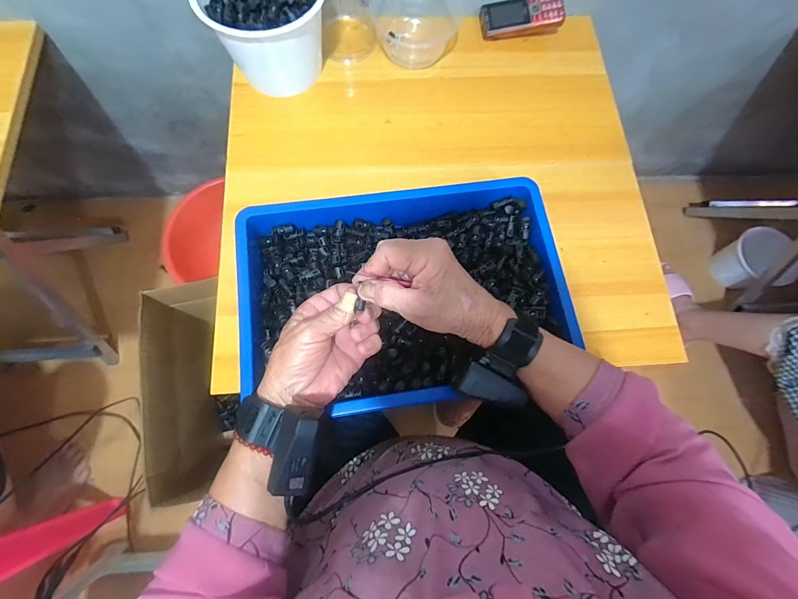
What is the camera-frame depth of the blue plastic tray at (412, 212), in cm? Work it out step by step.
Edge pixels: (237, 323), (568, 285)
Real size across the line of sight ≈ 40.6 cm
Size in pixels = sqrt((568 - 237)^2 + (323 - 285)^2) = 333 px
Focal length ≈ 340 px
Distance = focal length * real size / size in pixels = 340 * 40.6 / 333 = 41.5 cm
